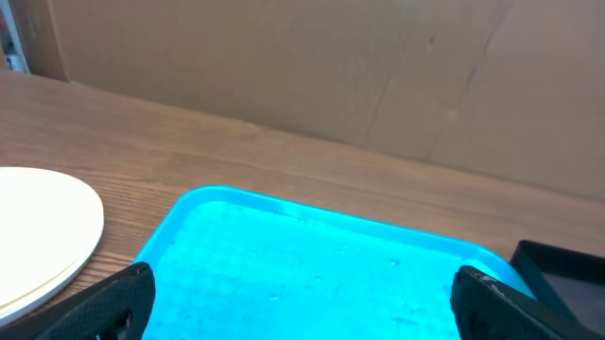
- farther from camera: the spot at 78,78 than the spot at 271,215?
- Yes.
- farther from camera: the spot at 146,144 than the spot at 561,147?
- No.
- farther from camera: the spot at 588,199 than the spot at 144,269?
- Yes.
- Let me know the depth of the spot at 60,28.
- The spot at 60,28 is at a depth of 55.3 cm.
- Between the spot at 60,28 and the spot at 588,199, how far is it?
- As the crow flies, the spot at 588,199 to the spot at 60,28 is 113.1 cm.
